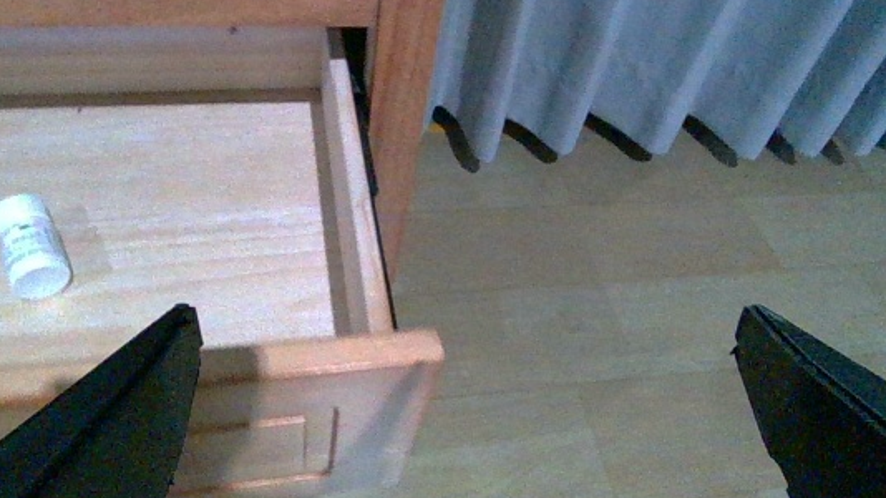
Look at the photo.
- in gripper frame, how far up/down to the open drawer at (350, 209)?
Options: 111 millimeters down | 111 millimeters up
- 111 millimeters down
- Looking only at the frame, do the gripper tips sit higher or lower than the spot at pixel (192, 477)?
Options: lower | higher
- higher
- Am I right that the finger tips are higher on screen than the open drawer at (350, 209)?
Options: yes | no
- no
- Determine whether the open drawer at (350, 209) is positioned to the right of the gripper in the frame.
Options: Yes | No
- No
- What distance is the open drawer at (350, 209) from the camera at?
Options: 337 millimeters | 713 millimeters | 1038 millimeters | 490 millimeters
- 337 millimeters
